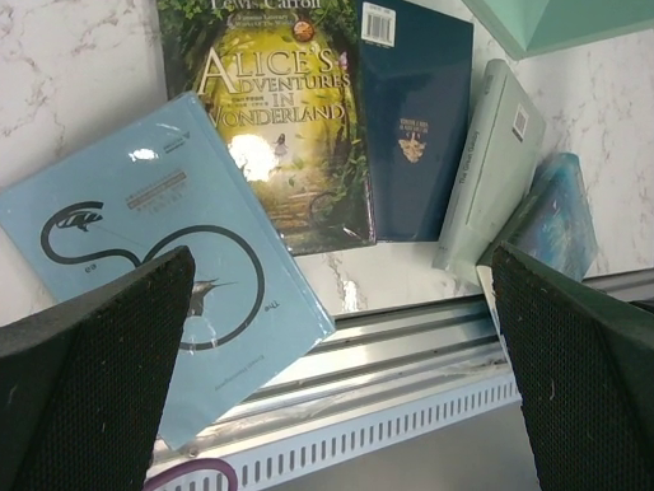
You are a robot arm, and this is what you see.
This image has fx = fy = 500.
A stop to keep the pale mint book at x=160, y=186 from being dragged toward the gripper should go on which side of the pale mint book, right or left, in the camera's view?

right

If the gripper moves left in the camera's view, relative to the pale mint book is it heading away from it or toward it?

toward it

